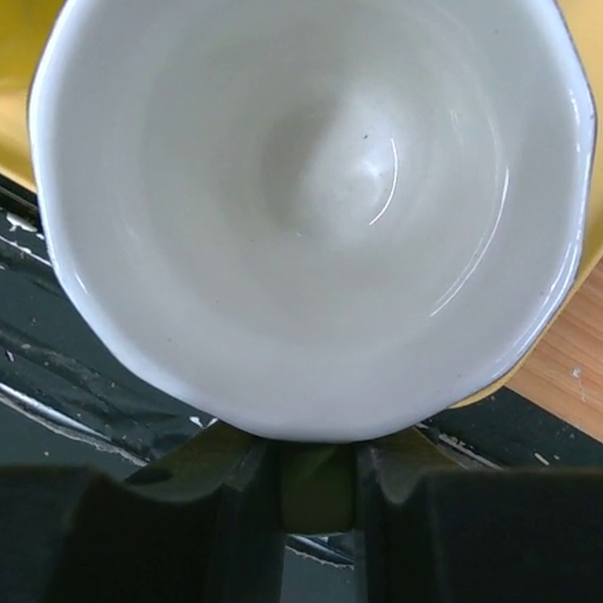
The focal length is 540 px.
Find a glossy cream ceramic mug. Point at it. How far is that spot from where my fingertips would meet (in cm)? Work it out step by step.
Where the fingertips would meet: pixel (322, 380), depth: about 14.9 cm
Glossy cream ceramic mug: pixel (314, 189), depth: about 11.4 cm
Ahead = object depth - fingertip depth = 11.4 - 14.9 = -3.5 cm
Right of the fingertips: about 0.0 cm
Down from the fingertips: about -4.5 cm
Total distance = sqrt(ahead^2 + right^2 + down^2) = sqrt((-3.5)^2 + 0.0^2 + (-4.5)^2) = 5.7 cm
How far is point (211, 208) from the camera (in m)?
0.104
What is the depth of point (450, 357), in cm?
9.2
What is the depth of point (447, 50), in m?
0.089
